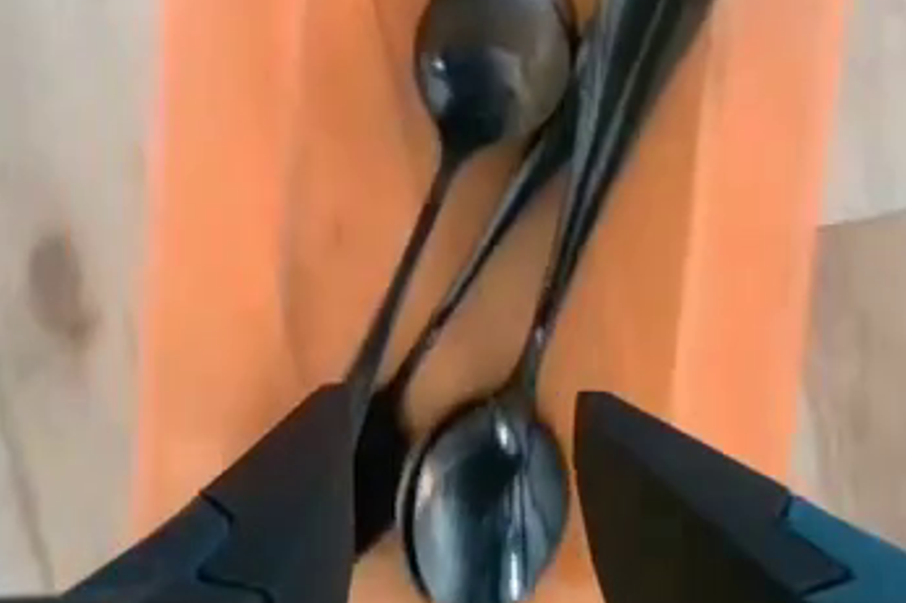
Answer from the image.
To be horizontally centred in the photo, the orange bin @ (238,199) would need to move right.
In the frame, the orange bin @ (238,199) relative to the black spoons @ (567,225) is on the left.
